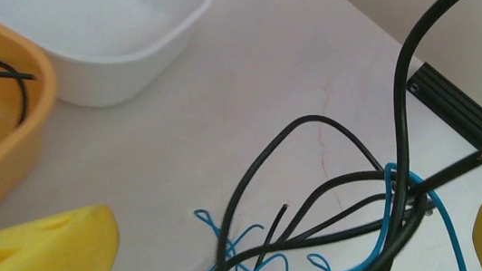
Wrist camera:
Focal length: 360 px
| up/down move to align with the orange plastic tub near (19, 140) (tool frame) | 2.4 centimetres down |
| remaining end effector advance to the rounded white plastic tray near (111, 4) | 27.5 centimetres |
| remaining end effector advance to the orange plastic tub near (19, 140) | 7.2 centimetres |
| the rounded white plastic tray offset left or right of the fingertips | 17.5 centimetres to the left |
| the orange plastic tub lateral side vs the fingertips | left |
